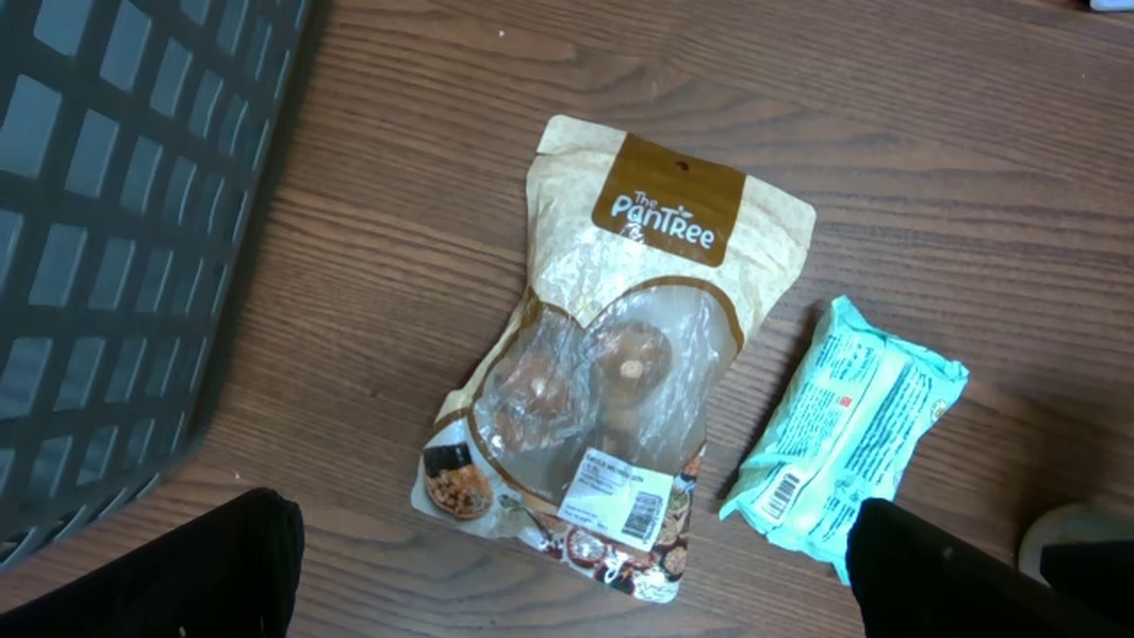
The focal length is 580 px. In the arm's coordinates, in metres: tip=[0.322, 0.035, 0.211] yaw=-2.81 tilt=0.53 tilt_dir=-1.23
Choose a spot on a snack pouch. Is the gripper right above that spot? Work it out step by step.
Snack pouch: pixel (610, 355)
Going straight down, the gripper lands at: (568, 418)
Error right in the image ≈ 0.020 m
Error up in the image ≈ 0.030 m
Image right, in the arm's axes = (cos(yaw), sin(yaw)) = (cos(-2.81), sin(-2.81)) = (-0.946, -0.326)
Image up, in the arm's axes = (-sin(yaw), cos(yaw)) = (0.326, -0.946)
Move = error right * image right + error up * image up = 0.020 * (-0.946, -0.326) + 0.030 * (0.326, -0.946) = (-0.009, -0.035) m
New position = tip + move = (0.322, 0.035) + (-0.009, -0.035) = (0.313, 0.000) m
Length of the move = sqrt((-0.009)^2 + (-0.035)^2) = 0.036 m
Lined up (within 0.02 m)? 0.036 >= 0.02, so no
